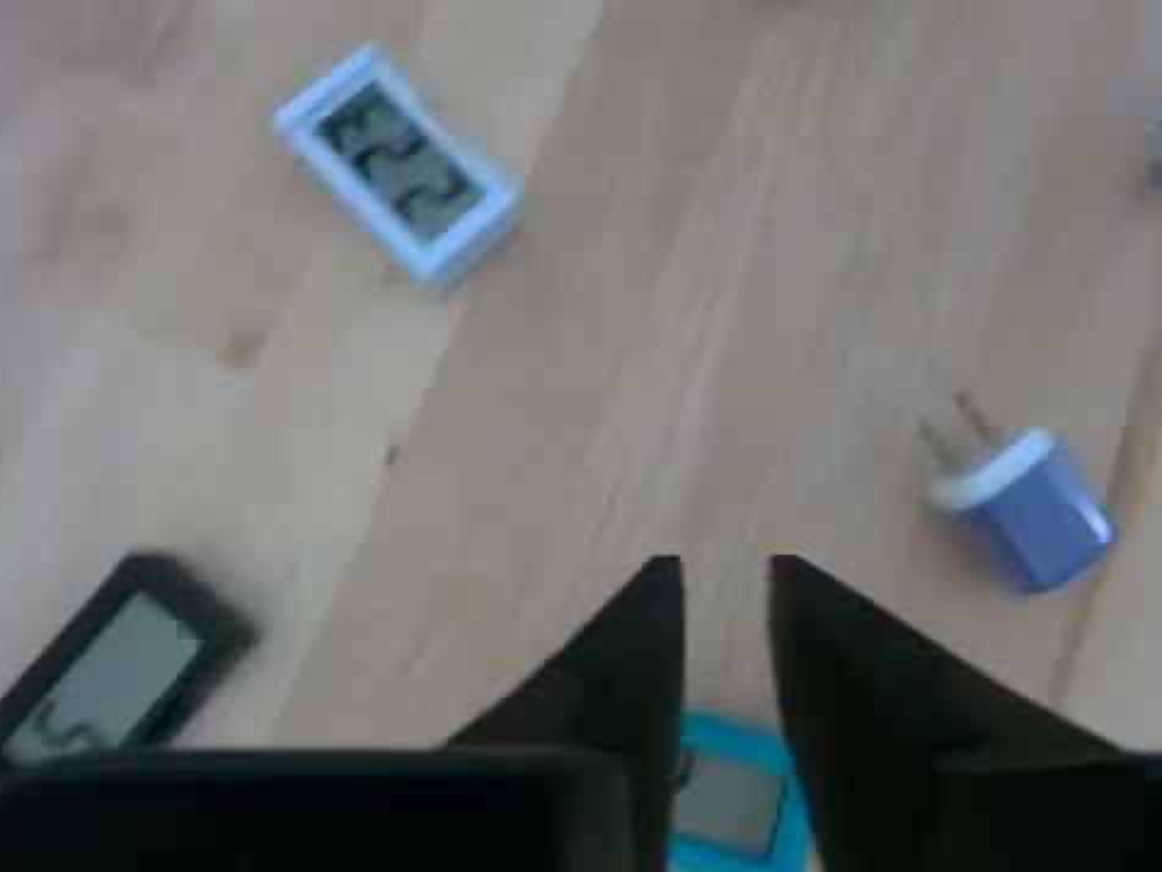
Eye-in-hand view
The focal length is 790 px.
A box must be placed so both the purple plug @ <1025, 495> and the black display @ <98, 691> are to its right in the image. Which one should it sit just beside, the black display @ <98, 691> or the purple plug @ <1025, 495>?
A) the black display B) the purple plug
A
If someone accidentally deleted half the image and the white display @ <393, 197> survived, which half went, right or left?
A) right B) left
A
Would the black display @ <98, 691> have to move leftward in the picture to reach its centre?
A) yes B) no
B
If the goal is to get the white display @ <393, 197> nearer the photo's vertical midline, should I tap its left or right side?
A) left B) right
A
